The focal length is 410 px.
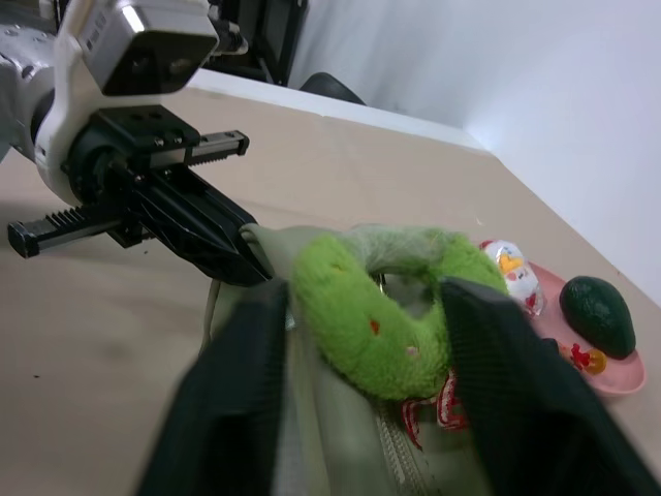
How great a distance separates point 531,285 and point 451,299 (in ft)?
1.140

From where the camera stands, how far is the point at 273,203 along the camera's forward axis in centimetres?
45.0

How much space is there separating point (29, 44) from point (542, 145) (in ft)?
2.456

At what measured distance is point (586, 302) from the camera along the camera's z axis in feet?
1.375

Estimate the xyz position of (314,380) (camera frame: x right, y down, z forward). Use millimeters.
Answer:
(-3, 36, 110)

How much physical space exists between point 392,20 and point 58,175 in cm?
110.9

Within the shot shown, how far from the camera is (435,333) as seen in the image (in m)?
0.112

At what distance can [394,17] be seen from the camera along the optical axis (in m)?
1.076

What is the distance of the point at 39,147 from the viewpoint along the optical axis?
0.580 feet

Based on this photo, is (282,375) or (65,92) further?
(65,92)

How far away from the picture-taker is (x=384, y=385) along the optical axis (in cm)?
11.3

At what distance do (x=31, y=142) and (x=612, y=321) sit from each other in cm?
49.3

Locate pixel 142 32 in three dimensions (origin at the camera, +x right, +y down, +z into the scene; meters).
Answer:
(-0.063, -0.074, 0.138)

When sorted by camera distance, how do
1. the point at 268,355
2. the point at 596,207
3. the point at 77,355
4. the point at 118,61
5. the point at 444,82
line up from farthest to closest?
the point at 444,82
the point at 596,207
the point at 77,355
the point at 118,61
the point at 268,355

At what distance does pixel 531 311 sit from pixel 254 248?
0.342 meters

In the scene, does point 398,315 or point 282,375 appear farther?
point 398,315

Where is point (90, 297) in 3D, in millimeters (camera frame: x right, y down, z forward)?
(-161, 34, 277)

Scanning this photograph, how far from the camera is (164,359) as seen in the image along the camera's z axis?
10.27 inches

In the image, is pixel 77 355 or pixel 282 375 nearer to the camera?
pixel 282 375

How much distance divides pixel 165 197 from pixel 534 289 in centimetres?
35.9

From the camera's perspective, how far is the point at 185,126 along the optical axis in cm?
19.4

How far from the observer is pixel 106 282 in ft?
0.953

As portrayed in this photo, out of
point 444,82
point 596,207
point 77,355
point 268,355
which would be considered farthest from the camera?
point 444,82
